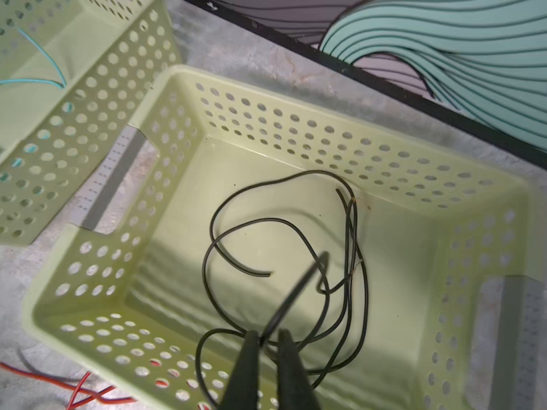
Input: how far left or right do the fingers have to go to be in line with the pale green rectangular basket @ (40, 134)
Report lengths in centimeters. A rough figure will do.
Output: 20 cm to the left.
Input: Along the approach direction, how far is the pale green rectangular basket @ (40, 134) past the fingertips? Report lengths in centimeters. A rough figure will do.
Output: 15 cm.
